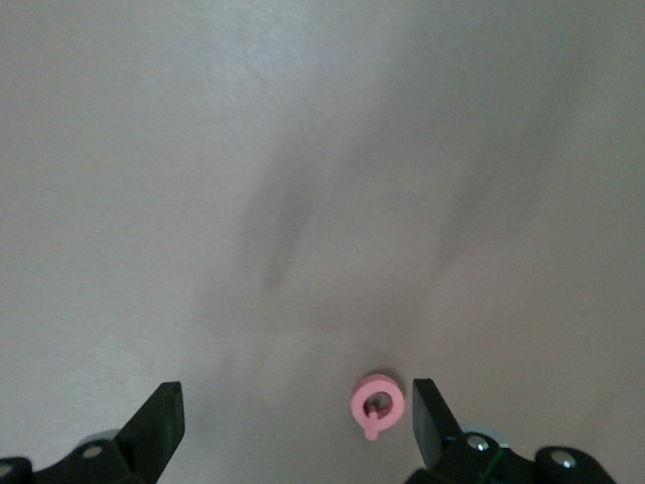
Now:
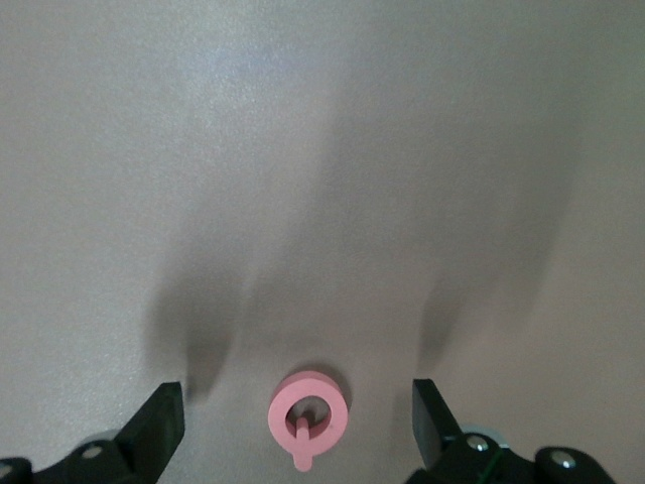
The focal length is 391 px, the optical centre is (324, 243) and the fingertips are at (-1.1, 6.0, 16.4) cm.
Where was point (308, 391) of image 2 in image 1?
[379, 388]
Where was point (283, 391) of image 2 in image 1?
[363, 387]
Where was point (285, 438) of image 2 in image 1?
[362, 417]
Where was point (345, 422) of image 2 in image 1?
[402, 410]
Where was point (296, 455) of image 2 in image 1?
[367, 429]
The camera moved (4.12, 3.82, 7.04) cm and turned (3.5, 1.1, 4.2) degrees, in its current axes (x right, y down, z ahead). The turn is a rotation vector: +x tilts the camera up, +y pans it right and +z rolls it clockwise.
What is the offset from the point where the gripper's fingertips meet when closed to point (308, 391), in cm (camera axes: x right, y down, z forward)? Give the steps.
Match in image 1: (379, 388)
Lens distortion: small
With the camera's turn undone = (379, 388) rotated by (-3.5, -1.1, -4.2) degrees = (384, 411)
Disparity in x = 384 − 308 = 76 px
Pixels from centre = 384 − 324 = 60 px
Depth = (focal length × move right − pixels from centre × move ahead) ÷ disparity = (391 × 4.12 − 60 × 7.04) ÷ 76 = (1610.92 − 422.4) ÷ 76 = 1188.52 ÷ 76 = 15.6 cm
Right of the camera = (x − centre x) × depth ÷ focal length = (308 − 324) × 15.6 ÷ 391 = -0.6 cm
Down from the camera = (y − centre y) × depth ÷ focal length = (391 − 243) × 15.6 ÷ 391 = 5.9 cm
Offset = (right, down, depth) − fingertips = (-0.6, 5.9, 15.6) − (-1.1, 6.0, 16.4) = (0.5, -0.1, -0.8) cm
If I closed now, would that point be between the fingertips? yes
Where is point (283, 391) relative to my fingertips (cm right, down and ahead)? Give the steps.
Match in image 1: (363, 387)
Lens distortion: small
With the camera's turn undone = (363, 387) rotated by (-3.5, -1.1, -4.2) degrees = (368, 411)
Disparity in x = 368 − 283 = 85 px
Pixels from centre = 368 − 324 = 44 px
Depth = (focal length × move right − pixels from centre × move ahead) ÷ disparity = (391 × 4.12 − 44 × 7.04) ÷ 85 = (1610.92 − 309.76) ÷ 85 = 1301.16 ÷ 85 = 15.3 cm
Right of the camera = (x − centre x) × depth ÷ focal length = (283 − 324) × 15.3 ÷ 391 = -1.6 cm
Down from the camera = (y − centre y) × depth ÷ focal length = (391 − 243) × 15.3 ÷ 391 = 5.8 cm
Offset = (right, down, depth) − fingertips = (-1.6, 5.8, 15.3) − (-1.1, 6.0, 16.4) = (-0.5, -0.2, -1.1) cm
If I closed now, would that point be between the fingertips? yes
